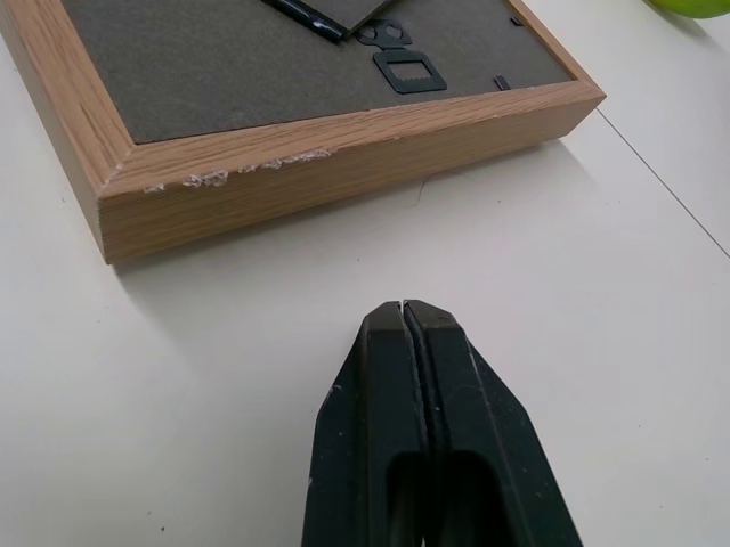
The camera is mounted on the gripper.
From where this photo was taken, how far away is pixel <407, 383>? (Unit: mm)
64mm
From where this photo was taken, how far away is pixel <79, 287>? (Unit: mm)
96mm
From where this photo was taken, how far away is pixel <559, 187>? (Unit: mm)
182mm
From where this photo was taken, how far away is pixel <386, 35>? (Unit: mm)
143mm
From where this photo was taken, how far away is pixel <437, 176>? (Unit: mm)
156mm
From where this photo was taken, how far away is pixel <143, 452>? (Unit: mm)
86mm
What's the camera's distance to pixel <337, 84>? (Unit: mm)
119mm
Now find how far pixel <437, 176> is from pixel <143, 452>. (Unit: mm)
120mm
